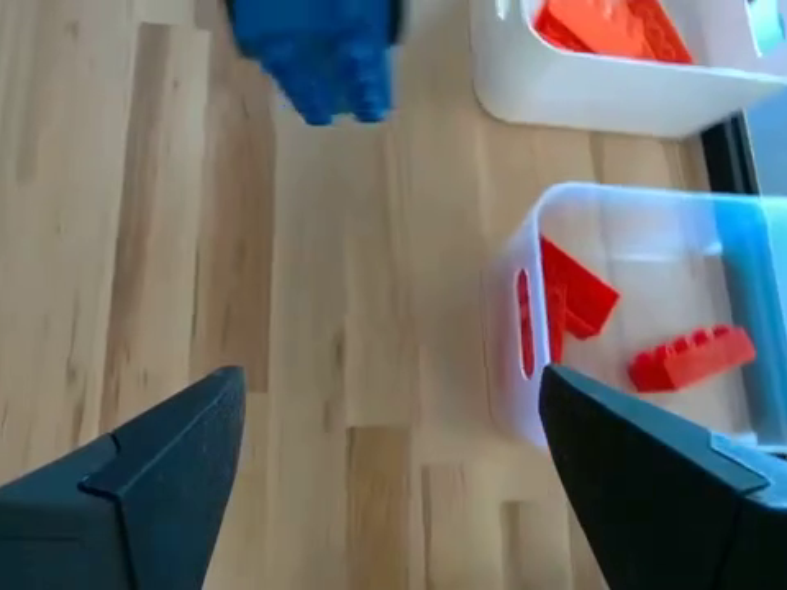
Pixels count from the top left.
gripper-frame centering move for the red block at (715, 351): Right by 212 millimetres, then down by 87 millimetres.
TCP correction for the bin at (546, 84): Right by 109 millimetres, then up by 64 millimetres.
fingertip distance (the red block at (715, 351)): 299 millimetres.
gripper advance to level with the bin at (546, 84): 248 millimetres.
